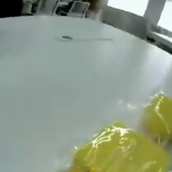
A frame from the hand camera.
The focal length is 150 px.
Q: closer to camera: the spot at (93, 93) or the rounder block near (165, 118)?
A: the rounder block near (165, 118)
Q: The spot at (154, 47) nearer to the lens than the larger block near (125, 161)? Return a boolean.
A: false
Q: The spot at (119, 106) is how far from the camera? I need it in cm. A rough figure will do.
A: 25 cm
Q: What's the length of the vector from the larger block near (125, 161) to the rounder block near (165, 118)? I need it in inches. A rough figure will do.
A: 4 in
